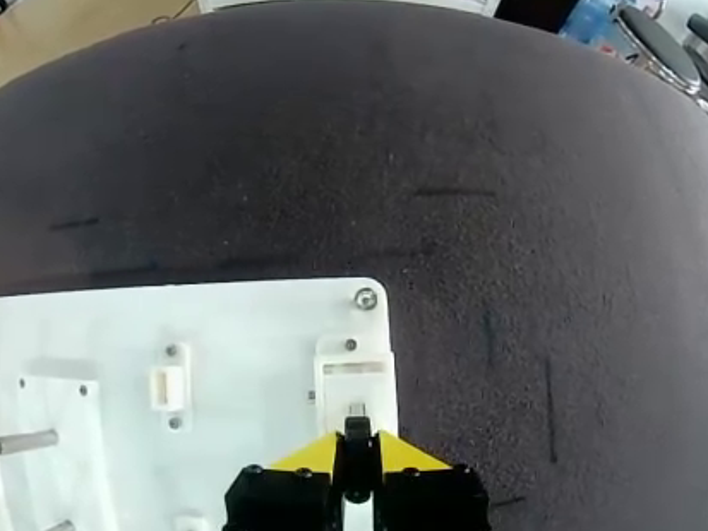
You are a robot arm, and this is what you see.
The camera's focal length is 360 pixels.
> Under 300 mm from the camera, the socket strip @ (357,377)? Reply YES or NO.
YES
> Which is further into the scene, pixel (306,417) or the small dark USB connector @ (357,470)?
pixel (306,417)
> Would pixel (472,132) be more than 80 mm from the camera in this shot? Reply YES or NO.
YES
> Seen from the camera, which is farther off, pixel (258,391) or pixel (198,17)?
pixel (198,17)
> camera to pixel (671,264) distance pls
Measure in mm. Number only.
181
